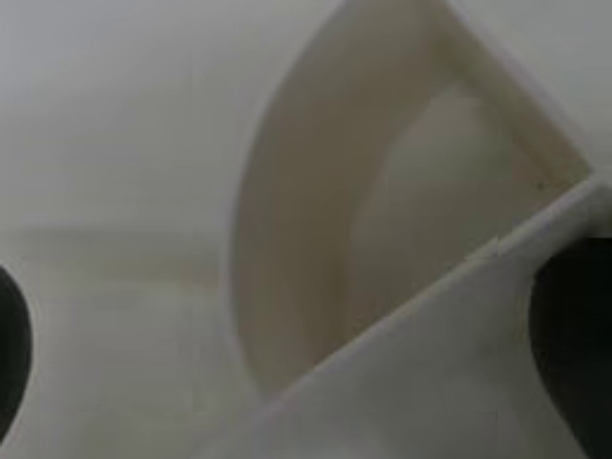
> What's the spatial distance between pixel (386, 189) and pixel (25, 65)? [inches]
Just about 2.4 inches.
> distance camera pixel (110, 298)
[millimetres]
I'd estimate 129 millimetres.
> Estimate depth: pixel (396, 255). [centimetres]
It's about 11.5 centimetres away.
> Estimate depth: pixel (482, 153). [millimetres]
113 millimetres, roughly.
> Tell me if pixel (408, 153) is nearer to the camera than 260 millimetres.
Yes
